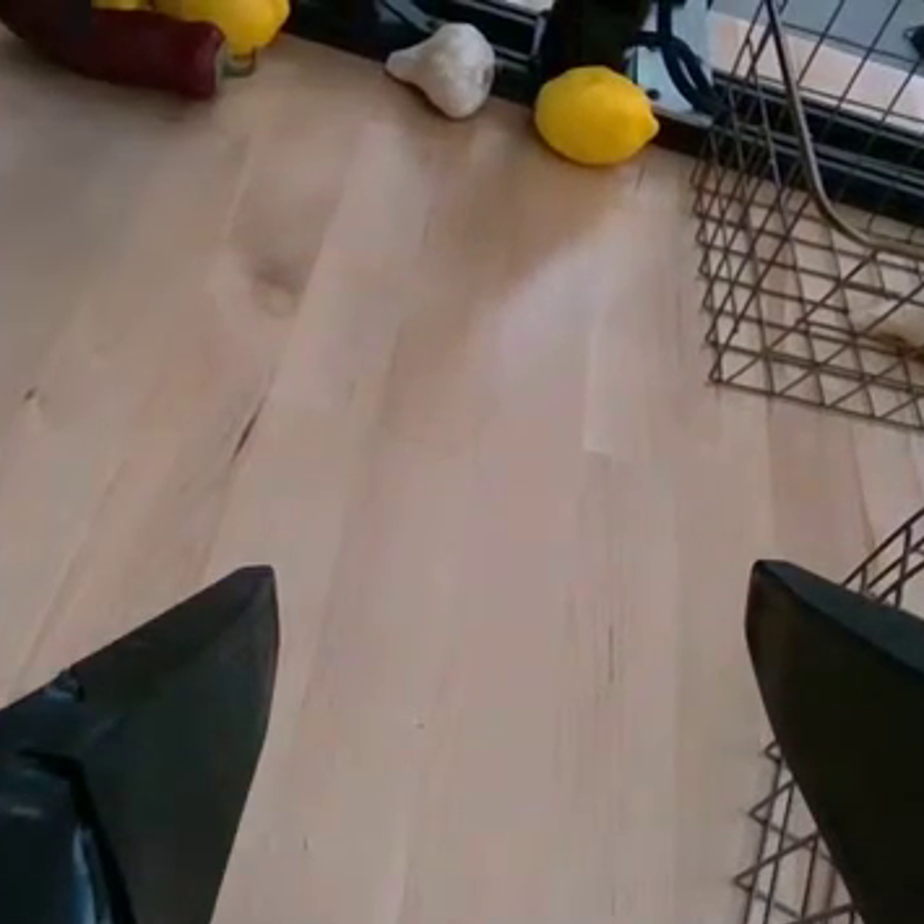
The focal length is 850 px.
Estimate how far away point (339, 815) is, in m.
0.278
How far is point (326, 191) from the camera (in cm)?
44.4
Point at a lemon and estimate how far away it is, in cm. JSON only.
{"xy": [594, 115], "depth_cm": 47.5}
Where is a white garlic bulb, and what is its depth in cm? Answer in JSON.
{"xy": [443, 66], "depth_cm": 48.1}
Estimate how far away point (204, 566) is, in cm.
31.7
